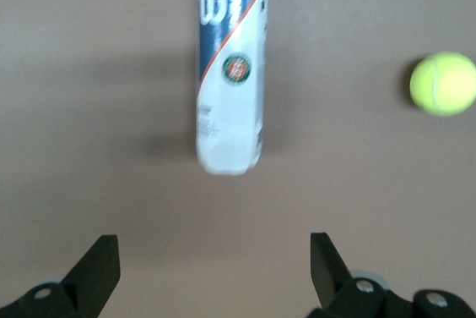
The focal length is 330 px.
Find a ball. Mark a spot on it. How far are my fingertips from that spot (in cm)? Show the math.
Where the fingertips would meet: at (215, 238), depth ≈ 16.4 cm
Ball: at (446, 80), depth ≈ 33.9 cm
Forward = object depth - fingertip depth = 33.9 - 16.4 = 17.5 cm
Right of the fingertips ≈ 23.0 cm
Down from the fingertips ≈ -10.0 cm
Straight-line distance = sqrt(forward^2 + right^2 + down^2) = sqrt(17.5^2 + 23.0^2 + (-10.0)^2) = 30.6 cm
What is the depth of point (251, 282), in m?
0.47
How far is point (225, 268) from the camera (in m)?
0.46
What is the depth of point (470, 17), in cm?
37.5
